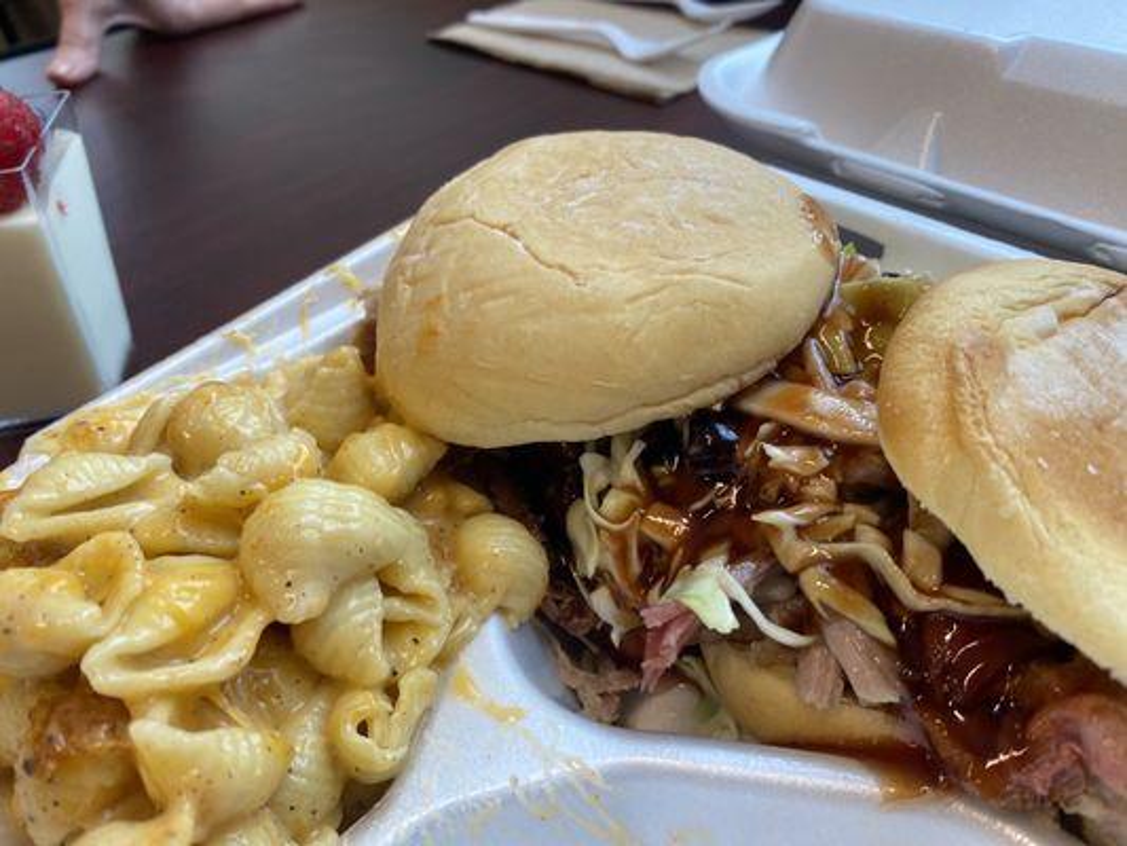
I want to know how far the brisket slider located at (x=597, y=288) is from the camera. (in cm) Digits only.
30.2

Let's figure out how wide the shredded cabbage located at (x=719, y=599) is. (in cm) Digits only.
1.0

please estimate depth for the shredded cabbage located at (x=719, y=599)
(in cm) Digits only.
30.2

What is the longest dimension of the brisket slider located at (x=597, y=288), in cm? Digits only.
8.9

